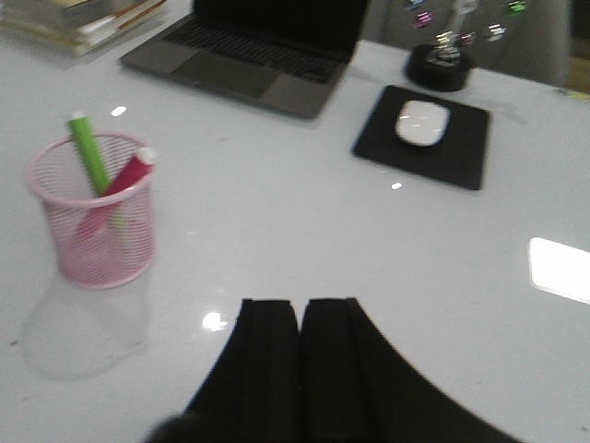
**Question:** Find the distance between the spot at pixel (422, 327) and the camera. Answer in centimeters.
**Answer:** 39.4 centimeters.

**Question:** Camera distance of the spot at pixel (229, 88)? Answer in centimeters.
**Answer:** 63.9 centimeters.

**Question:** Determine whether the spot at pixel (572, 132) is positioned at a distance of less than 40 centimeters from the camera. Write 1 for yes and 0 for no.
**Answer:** 0

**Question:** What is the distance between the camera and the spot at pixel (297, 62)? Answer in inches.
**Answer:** 28.3 inches.

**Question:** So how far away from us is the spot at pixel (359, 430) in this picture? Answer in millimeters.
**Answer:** 78 millimeters.

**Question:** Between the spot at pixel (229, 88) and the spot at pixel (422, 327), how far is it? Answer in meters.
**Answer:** 0.418 meters.

